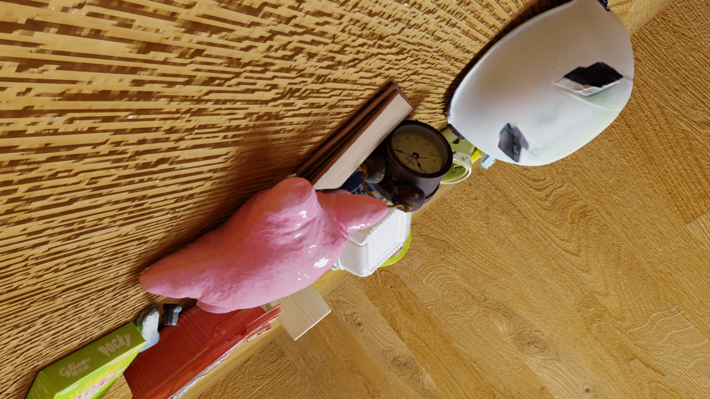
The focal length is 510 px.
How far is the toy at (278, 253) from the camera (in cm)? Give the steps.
Edge pixels: (141, 286), (387, 206)
Actual size ≈ 21.2 cm
Size in the image = √((387 - 141)² + (286 - 206)²) = 259 px
Distance = focal length × actual size / size in the image = 510 × 21.2 / 259 = 41.7 cm
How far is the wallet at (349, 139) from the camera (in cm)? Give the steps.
Edge pixels: (312, 184), (405, 96)
Actual size ≈ 11.4 cm
Size in the image = √((405 - 312)² + (184 - 96)²) = 128 px
Distance = focal length × actual size / size in the image = 510 × 11.4 / 128 = 45.4 cm
